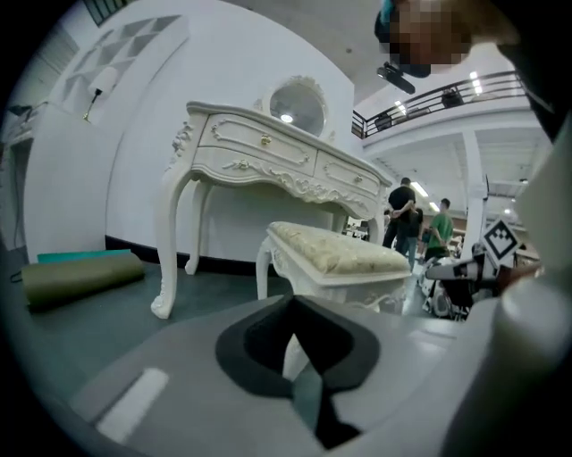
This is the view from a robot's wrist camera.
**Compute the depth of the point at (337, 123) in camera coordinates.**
89.1 cm

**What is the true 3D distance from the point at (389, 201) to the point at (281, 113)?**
231.1 cm

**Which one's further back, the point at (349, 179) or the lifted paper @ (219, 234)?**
lifted paper not found

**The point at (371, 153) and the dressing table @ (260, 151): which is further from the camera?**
the point at (371, 153)

